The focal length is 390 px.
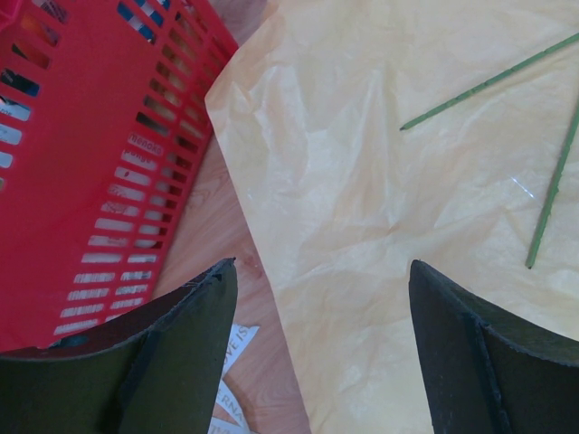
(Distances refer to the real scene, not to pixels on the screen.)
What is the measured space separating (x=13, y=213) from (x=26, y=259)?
3.7cm

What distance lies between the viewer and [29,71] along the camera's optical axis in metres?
0.244

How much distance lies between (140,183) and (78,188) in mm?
60

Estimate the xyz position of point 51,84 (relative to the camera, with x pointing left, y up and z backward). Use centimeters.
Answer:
(14.9, 8.3, -25.8)

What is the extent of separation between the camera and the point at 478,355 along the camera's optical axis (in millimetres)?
79

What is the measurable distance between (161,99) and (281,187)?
0.126 m

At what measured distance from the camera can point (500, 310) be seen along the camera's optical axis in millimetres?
90

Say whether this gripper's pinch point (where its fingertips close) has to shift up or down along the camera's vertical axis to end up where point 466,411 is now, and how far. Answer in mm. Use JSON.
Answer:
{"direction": "down", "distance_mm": 26}

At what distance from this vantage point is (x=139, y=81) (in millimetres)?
316

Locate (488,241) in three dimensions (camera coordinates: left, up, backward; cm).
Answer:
(-15.8, -2.0, -29.5)

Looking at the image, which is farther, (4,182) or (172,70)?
(172,70)

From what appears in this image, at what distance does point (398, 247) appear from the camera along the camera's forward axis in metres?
0.326

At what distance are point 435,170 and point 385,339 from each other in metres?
0.148

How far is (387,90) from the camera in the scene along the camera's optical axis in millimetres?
344

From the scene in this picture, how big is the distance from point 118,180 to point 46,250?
74 millimetres

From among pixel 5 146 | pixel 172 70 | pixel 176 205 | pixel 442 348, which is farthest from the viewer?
pixel 176 205

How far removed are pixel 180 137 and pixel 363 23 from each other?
0.202 m

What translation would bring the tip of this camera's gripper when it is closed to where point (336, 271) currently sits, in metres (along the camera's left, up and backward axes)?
(-0.030, -0.030, -0.197)

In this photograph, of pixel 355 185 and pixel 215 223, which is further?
pixel 215 223

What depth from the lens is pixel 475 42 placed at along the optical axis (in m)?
0.324

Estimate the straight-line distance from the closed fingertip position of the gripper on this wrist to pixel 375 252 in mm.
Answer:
195

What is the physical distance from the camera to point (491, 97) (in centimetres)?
31.2

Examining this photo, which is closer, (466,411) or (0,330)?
(466,411)

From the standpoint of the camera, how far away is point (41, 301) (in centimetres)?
30.4

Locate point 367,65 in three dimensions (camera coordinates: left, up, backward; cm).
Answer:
(-7.1, 13.7, -34.9)

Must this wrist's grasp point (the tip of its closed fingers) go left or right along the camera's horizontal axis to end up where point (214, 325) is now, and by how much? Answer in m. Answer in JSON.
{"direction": "left", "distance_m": 0.035}

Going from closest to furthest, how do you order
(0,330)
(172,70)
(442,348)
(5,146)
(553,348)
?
(553,348), (442,348), (5,146), (0,330), (172,70)
